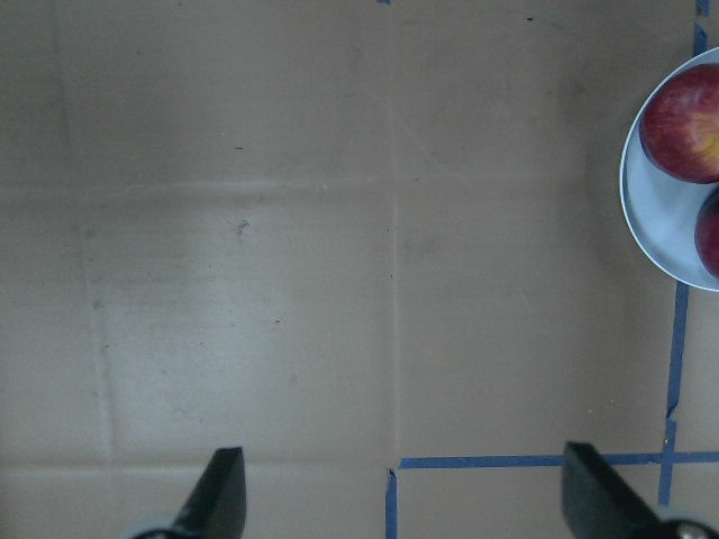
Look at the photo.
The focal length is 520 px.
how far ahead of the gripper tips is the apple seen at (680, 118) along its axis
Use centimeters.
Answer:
19.2 centimeters.
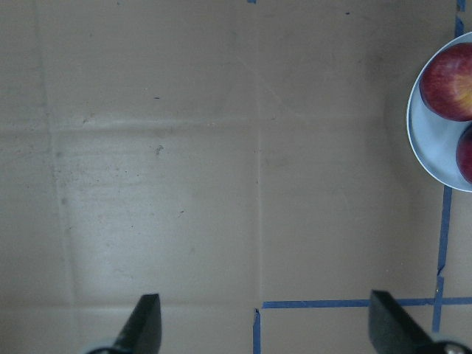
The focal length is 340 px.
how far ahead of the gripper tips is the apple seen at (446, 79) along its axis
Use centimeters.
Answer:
19.2 centimeters.
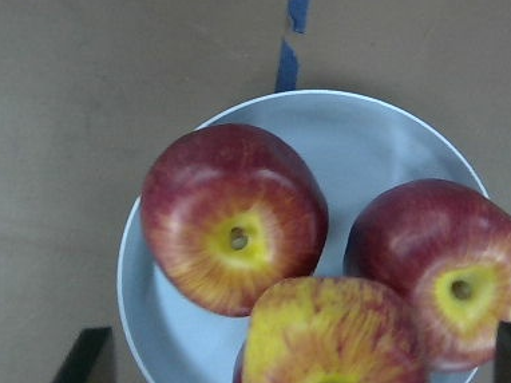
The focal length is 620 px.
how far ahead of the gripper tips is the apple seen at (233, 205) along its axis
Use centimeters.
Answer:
7.4 centimeters.
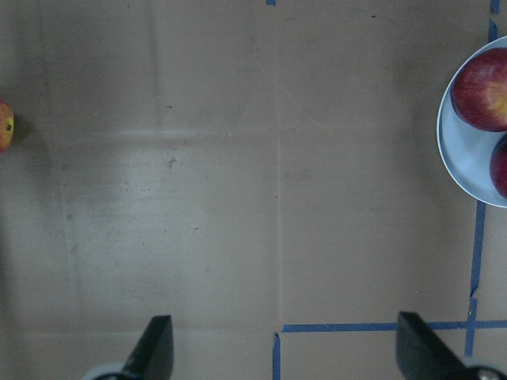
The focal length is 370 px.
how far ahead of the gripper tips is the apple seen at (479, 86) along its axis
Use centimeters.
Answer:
19.3 centimeters.
